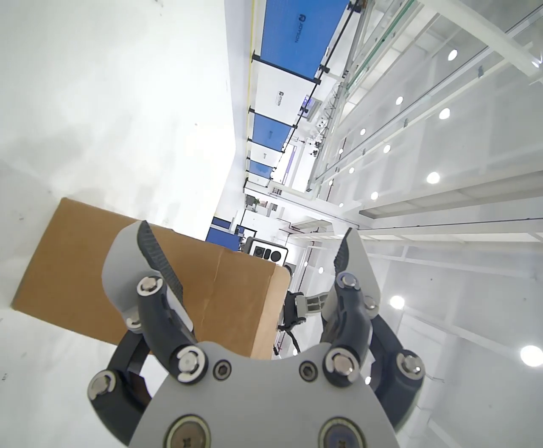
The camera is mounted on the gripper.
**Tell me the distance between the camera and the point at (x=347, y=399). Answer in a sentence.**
The camera sees the point at (x=347, y=399) at a depth of 5.3 cm.

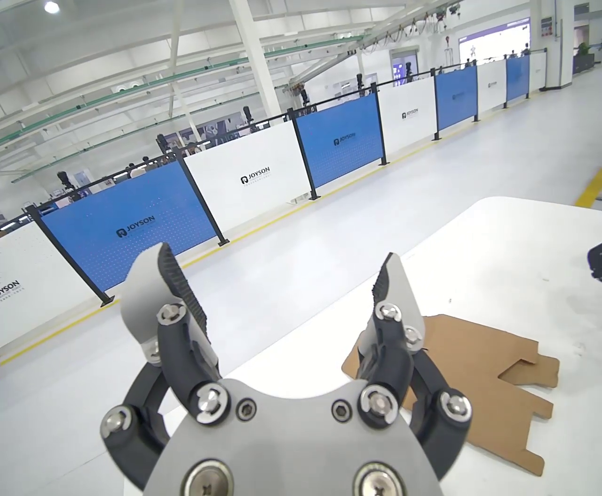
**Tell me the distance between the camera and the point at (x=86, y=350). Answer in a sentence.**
The camera sees the point at (x=86, y=350) at a depth of 178.2 cm.

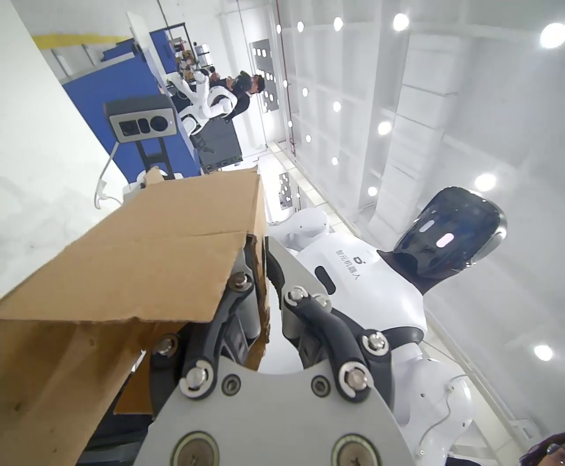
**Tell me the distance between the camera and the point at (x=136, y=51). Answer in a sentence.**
The camera sees the point at (x=136, y=51) at a depth of 88.1 cm.

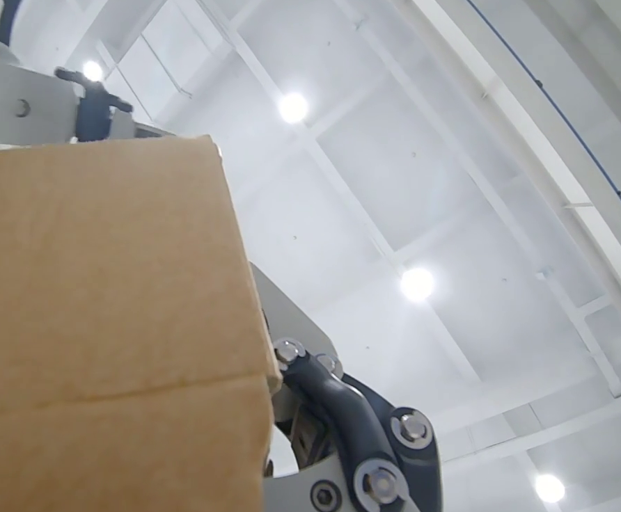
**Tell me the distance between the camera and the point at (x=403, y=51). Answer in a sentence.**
The camera sees the point at (x=403, y=51) at a depth of 485.6 cm.

